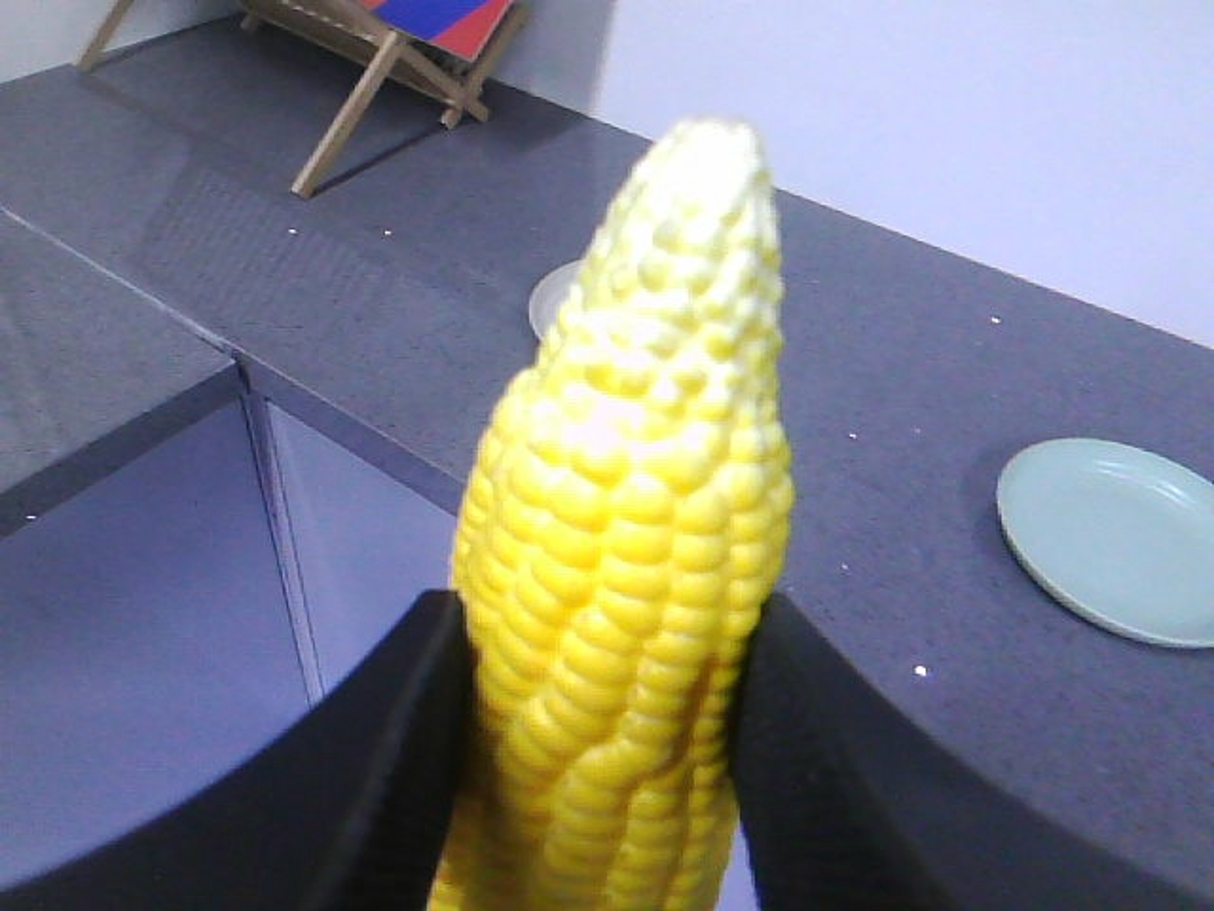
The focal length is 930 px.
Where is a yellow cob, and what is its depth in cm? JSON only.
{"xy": [621, 536], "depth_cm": 9.7}
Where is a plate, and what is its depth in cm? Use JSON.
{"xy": [1106, 520], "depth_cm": 73.0}
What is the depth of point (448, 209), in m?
1.02
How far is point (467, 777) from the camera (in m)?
0.11
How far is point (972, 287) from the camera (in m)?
0.98
